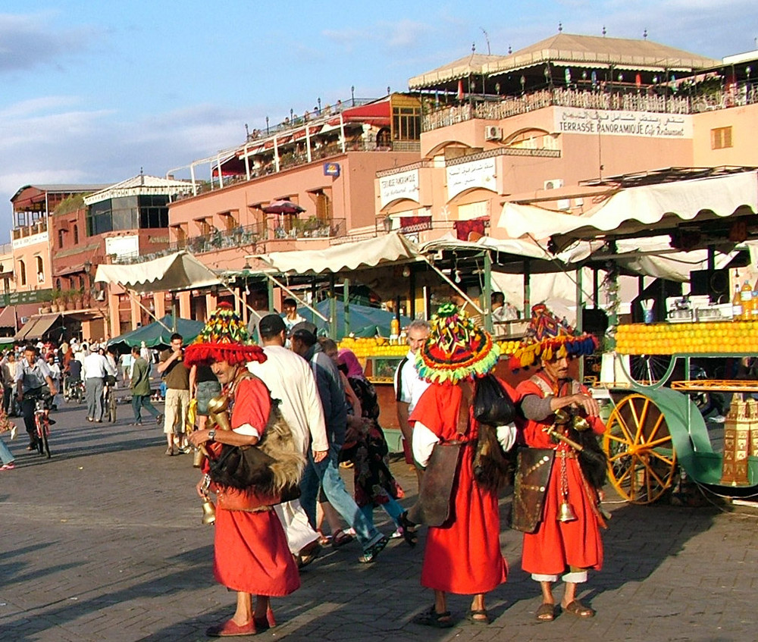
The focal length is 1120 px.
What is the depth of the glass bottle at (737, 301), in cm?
893.0
